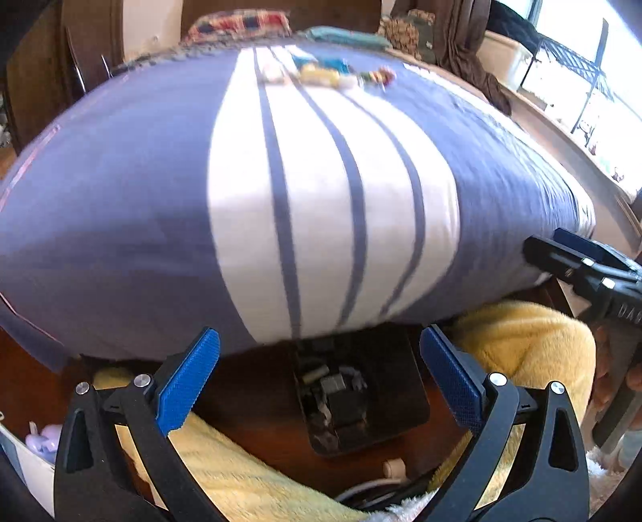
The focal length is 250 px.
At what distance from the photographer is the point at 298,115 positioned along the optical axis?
21.5cm

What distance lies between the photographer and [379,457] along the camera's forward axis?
0.425 metres

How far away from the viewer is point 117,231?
0.426 feet

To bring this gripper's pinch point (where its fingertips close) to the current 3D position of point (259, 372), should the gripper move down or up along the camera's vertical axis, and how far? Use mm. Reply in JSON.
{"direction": "down", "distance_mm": 220}

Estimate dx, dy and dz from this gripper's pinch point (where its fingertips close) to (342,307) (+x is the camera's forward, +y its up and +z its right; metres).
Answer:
(0.105, -0.012, 0.020)

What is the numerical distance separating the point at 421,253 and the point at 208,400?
0.527 meters

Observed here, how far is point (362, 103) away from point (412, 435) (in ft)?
2.217

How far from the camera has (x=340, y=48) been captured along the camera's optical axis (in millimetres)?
872

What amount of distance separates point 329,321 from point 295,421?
356mm

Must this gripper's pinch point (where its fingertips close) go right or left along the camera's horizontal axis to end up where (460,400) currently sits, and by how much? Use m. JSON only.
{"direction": "right", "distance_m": 0.048}

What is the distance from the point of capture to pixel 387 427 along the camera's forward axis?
46.4cm

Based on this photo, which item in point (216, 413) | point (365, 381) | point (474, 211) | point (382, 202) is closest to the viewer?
point (382, 202)

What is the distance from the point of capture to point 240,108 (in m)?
0.220

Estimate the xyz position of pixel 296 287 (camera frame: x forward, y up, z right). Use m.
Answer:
(0.188, -0.022, -0.020)

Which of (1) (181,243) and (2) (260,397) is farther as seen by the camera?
(2) (260,397)

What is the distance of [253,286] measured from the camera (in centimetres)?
17.6

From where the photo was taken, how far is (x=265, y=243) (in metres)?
0.163

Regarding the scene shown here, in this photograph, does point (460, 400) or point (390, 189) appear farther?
point (390, 189)

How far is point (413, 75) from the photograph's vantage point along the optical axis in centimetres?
60.7

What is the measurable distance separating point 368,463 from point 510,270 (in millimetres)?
501

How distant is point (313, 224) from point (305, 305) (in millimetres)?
77

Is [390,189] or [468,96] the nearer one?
[390,189]

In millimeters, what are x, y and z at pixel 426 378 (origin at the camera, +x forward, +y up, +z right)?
(554, -315, 276)

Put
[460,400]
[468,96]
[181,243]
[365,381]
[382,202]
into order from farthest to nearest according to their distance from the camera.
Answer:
[468,96]
[365,381]
[382,202]
[181,243]
[460,400]

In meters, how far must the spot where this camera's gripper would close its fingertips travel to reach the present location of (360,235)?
0.076

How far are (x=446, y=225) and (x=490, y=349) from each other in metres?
0.379

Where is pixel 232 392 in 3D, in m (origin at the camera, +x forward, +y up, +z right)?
(0.465, -0.297, -0.199)
